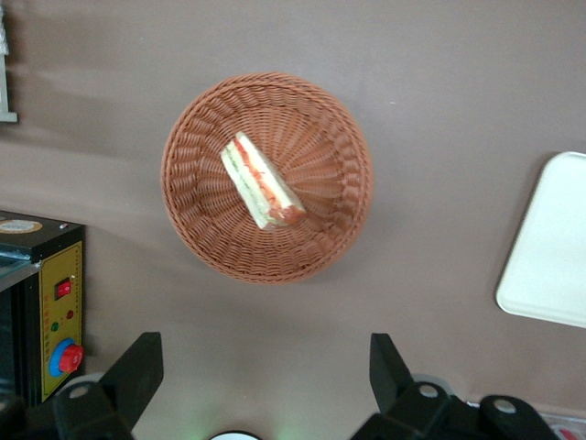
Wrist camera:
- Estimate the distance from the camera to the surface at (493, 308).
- approximately 59.0 centimetres
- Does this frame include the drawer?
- no
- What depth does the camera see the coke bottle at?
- The camera can't see the coke bottle from here.
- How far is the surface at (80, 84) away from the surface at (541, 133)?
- approximately 67.8 centimetres
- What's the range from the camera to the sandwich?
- approximately 44.8 centimetres
